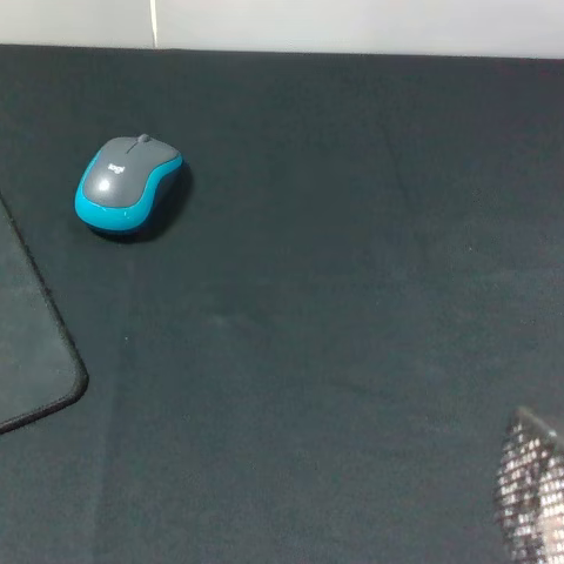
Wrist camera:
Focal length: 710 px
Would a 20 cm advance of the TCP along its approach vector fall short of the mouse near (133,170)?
Yes
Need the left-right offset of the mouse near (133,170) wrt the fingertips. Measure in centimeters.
4.7 left
